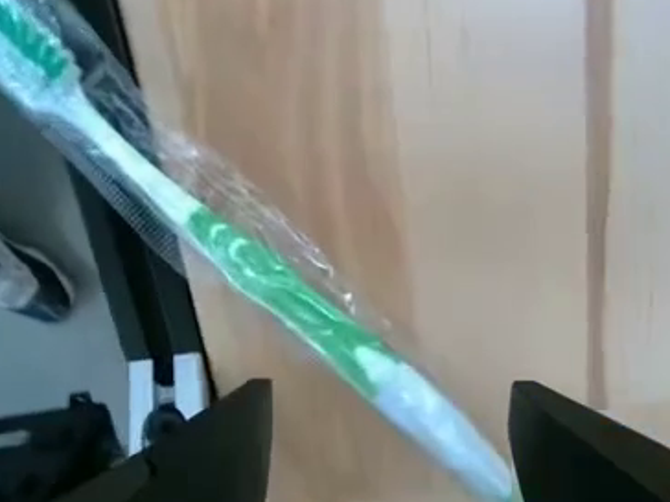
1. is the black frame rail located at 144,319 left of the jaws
yes
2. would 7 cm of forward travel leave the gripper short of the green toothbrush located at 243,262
no
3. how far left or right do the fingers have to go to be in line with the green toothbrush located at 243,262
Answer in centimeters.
left: 3.1
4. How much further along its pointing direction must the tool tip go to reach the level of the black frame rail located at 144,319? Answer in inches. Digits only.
1.6
